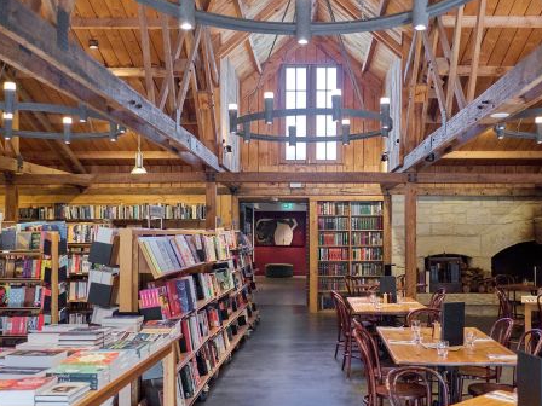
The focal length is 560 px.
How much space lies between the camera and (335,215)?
44.0ft

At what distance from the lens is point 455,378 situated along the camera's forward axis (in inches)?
176

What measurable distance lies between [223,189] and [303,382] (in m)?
7.58

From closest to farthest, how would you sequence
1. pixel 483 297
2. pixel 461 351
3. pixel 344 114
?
pixel 461 351, pixel 344 114, pixel 483 297

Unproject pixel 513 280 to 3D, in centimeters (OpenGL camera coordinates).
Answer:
(559, -180, -1250)

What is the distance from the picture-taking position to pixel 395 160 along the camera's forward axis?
451 inches

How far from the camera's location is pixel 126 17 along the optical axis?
383 inches

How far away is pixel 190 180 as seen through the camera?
1093 centimetres

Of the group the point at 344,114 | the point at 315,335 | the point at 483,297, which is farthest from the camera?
the point at 483,297

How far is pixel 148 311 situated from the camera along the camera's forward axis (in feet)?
15.6

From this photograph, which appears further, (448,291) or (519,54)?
(448,291)

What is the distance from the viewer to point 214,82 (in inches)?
424

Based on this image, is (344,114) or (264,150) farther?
(264,150)

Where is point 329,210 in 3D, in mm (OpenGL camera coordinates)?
(1422, -195, -13460)

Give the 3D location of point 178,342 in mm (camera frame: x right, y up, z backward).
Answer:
(-862, -1310, -5248)

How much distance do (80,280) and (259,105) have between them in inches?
291

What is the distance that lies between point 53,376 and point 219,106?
28.6ft

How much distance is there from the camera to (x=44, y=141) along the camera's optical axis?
1374cm

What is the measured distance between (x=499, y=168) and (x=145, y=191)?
8.76 metres

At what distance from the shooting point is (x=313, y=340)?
947cm

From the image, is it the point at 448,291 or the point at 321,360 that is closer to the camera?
the point at 321,360

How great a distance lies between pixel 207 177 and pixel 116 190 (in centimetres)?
454

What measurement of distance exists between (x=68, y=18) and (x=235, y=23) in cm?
168
